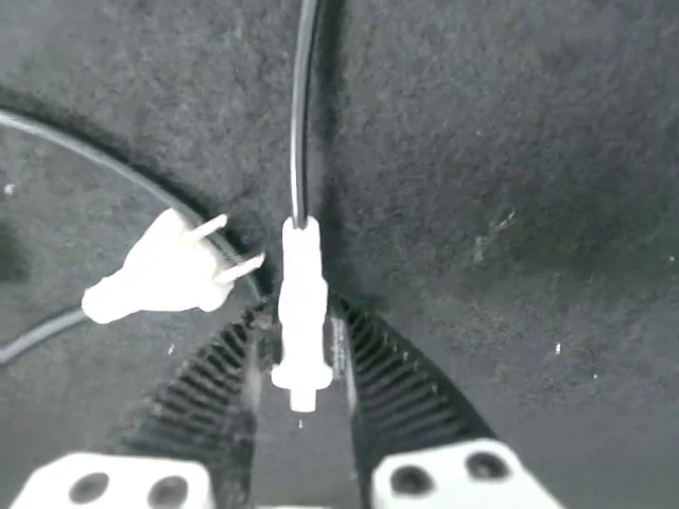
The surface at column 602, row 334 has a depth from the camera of 0.128 m.
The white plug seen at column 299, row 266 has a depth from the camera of 0.109 m.
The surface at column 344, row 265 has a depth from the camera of 0.120 m.
